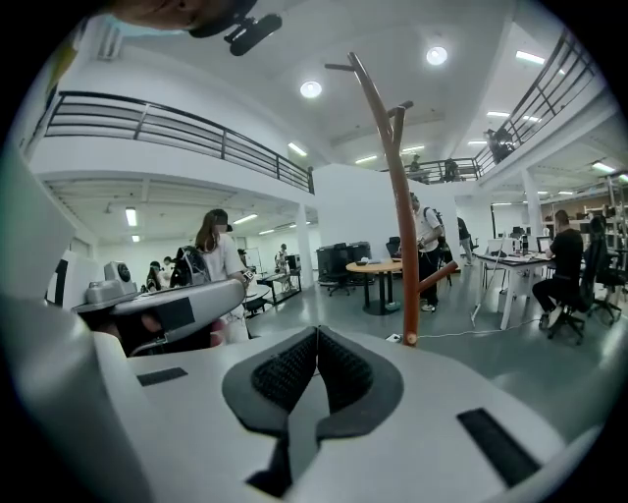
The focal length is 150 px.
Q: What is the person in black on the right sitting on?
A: The person is sitting on a black office chair next to a white table.
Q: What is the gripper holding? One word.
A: Nothing
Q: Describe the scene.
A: A fisheye view shows a large white indoor workspace with a grey floor, ceiling lights and an upper level with dark railings. Several people are standing or sitting around desks and equipment. A brown branched pole stands in front of the camera, beyond the black gripper jaws.
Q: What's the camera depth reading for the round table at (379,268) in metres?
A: The depth is 2.04 m.
